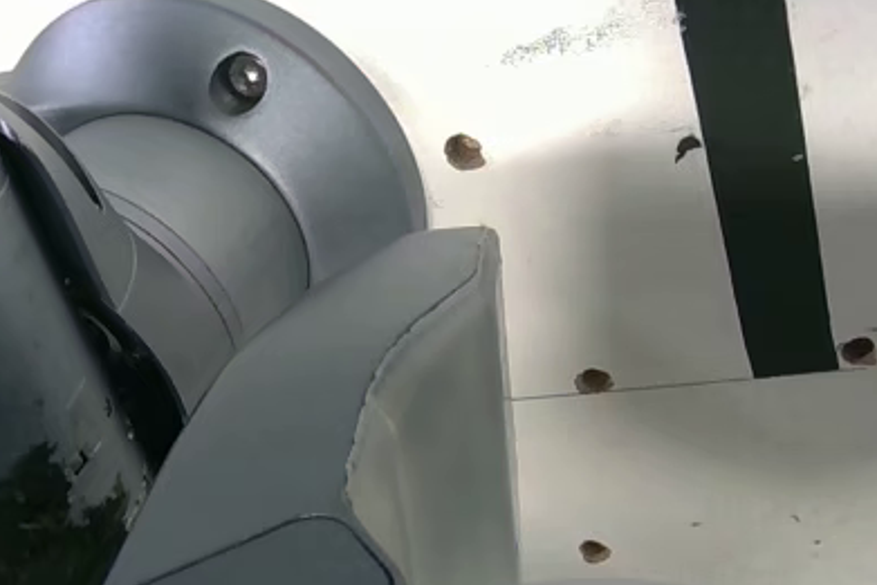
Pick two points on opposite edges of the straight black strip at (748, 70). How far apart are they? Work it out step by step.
Physical span ≈ 2.0 cm
Endpoints: (692, 82), (793, 62)
Apparent span = √((793 − 692)² + (82 − 62)²) = 103 px
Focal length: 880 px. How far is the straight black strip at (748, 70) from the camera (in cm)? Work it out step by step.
Distance = focal length × physical span ÷ apparent span = 880 × 2.0 ÷ 103 = 17.1 cm
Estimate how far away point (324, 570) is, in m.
0.07
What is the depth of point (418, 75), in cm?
19.1
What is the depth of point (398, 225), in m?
0.20
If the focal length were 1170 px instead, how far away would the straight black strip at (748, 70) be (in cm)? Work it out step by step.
Distance = focal length × physical span ÷ apparent span = 1170 × 2.0 ÷ 103 = 22.7 cm
